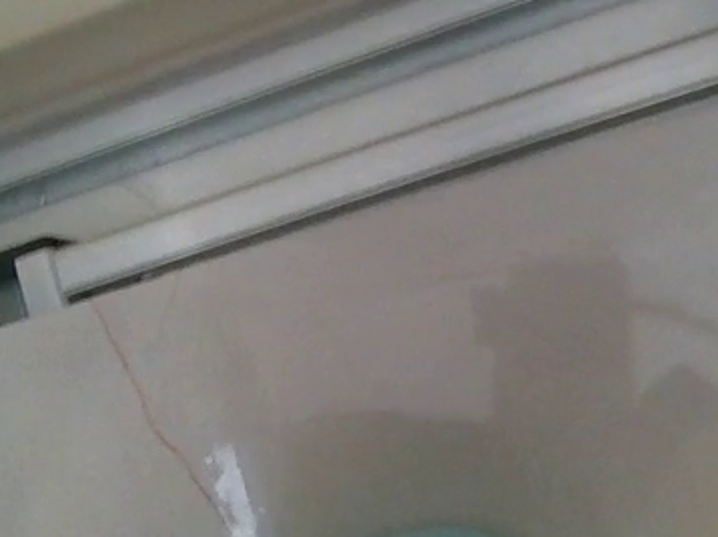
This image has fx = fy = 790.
Prompt: Tell me the distance between the surface at (175, 183) and the aluminium rail seen at (426, 107). Measure in millimeters. Roughly is fine.
Response: 57mm

Prompt: How far apart, point to point, are the surface at (548, 75) and the surface at (552, 453) (millimeters)? Roughly is fine.
Response: 74mm

Prompt: Give me the range from the camera to the aluminium rail seen at (426, 107). Measure in millimeters. Roughly is fine.
Response: 162mm

Prompt: How much is the distance from the surface at (3, 185) to the surface at (702, 145) (millimeters)? Roughly is fine.
Response: 152mm

Prompt: Report the depth value at the surface at (283, 333). Measure in millimeters. Roughly is fine.
Response: 156mm

Prompt: How far off is the surface at (175, 183) from whoever took this picture (millimeters)? Roughly is fine.
Response: 176mm

